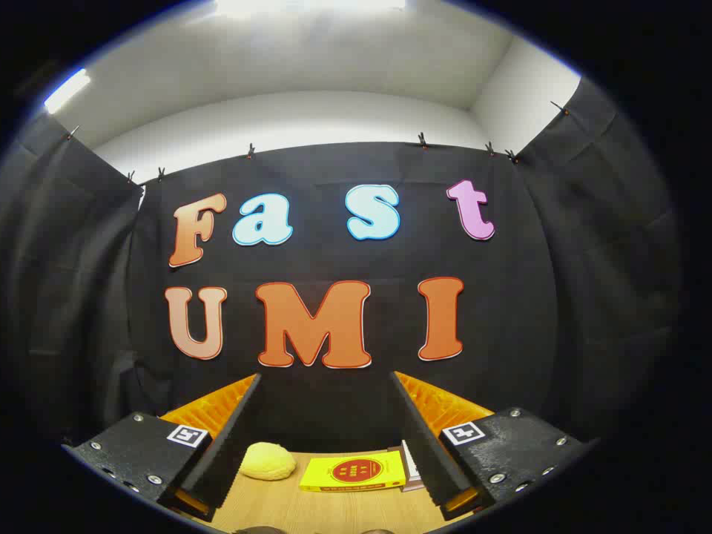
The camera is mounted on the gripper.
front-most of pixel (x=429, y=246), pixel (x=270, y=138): pixel (x=429, y=246)
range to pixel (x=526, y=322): 80.3 cm
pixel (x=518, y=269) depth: 86.6 cm
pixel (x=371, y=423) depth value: 67.6 cm
